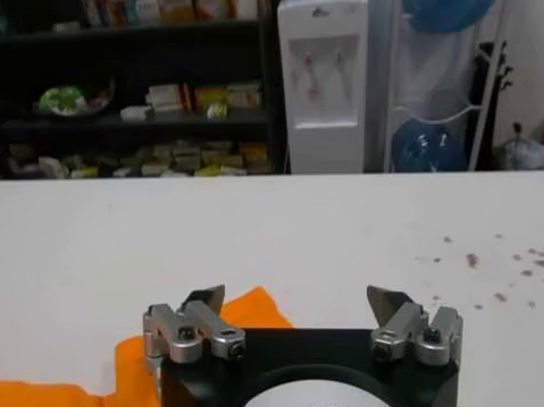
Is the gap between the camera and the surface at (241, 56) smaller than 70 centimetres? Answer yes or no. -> no
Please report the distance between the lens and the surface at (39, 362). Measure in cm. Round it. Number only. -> 29
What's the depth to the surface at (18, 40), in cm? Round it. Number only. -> 155
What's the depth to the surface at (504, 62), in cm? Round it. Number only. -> 147
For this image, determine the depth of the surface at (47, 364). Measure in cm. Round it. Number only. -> 28
